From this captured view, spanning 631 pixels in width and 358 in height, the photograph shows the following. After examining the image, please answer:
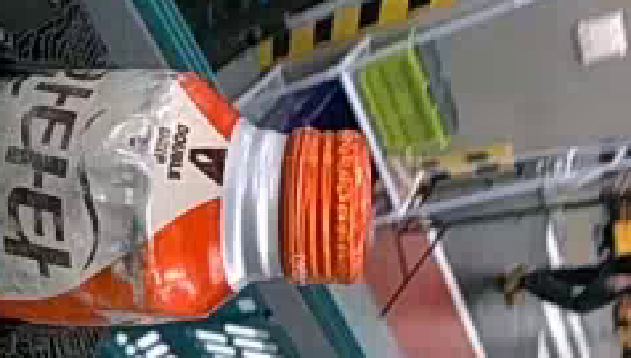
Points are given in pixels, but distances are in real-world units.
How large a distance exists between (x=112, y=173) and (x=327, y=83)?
1855 millimetres

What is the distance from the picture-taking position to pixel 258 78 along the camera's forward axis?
2266 millimetres

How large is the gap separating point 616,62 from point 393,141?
73.6cm

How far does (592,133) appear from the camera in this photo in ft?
6.379

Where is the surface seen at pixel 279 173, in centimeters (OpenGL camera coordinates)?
(-0.8, 0.1, -13.1)

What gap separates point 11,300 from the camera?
5.14 inches

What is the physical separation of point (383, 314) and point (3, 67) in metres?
2.664

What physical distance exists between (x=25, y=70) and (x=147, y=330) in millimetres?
343

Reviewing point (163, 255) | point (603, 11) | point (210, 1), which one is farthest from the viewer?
point (603, 11)

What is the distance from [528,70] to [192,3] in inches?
45.79

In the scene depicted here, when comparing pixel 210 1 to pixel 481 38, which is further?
pixel 481 38

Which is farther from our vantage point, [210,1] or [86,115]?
[210,1]

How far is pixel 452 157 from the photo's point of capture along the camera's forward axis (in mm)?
2198

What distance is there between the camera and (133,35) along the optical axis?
11.41 inches

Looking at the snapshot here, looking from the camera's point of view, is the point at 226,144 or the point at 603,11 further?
the point at 603,11

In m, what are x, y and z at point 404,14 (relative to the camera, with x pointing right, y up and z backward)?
(0.297, 0.550, -1.943)

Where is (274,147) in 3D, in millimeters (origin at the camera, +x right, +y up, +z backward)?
(-10, 7, -134)

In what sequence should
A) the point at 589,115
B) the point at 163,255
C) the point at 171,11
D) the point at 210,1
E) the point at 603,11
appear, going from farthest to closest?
the point at 589,115
the point at 603,11
the point at 210,1
the point at 171,11
the point at 163,255

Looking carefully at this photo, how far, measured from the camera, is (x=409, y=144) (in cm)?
188.3

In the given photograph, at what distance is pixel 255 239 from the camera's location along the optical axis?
0.129 meters

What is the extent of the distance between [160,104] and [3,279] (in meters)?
0.054

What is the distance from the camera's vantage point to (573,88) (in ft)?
6.229

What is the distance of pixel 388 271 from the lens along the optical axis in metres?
2.822
